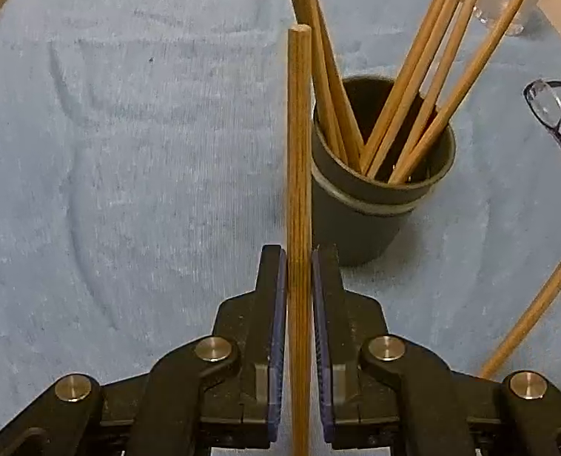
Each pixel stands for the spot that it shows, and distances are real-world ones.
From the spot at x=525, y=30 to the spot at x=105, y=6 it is 0.516 m.
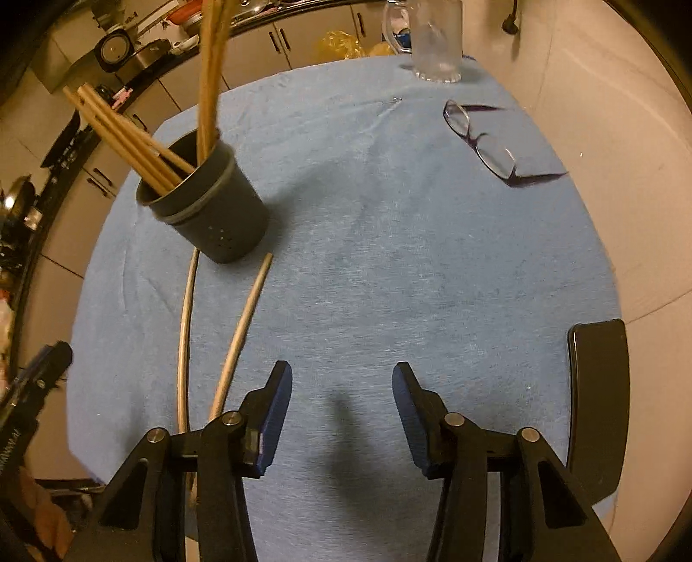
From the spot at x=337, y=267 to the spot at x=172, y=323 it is 0.168 m.
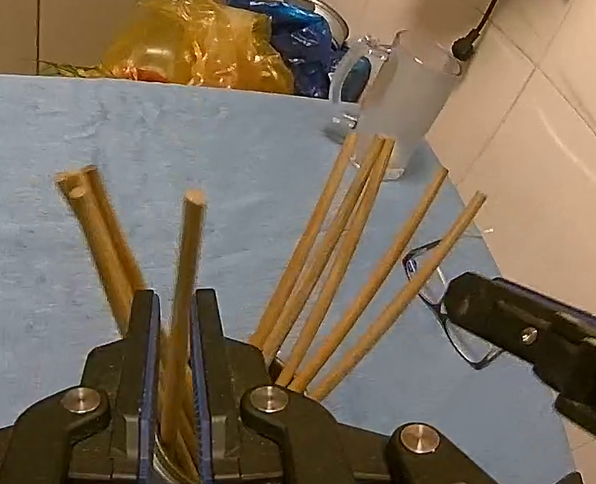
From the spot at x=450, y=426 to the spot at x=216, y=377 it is 0.355 m.
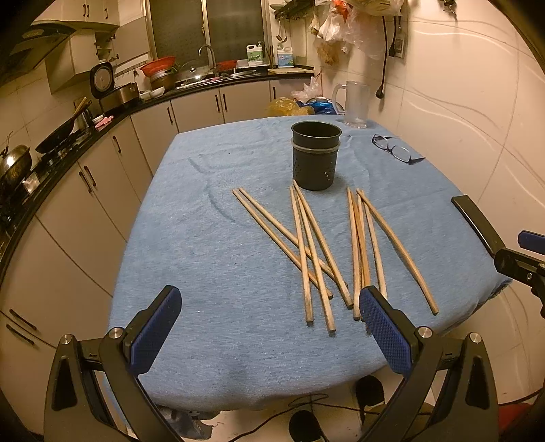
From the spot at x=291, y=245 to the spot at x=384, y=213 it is 0.168 m.
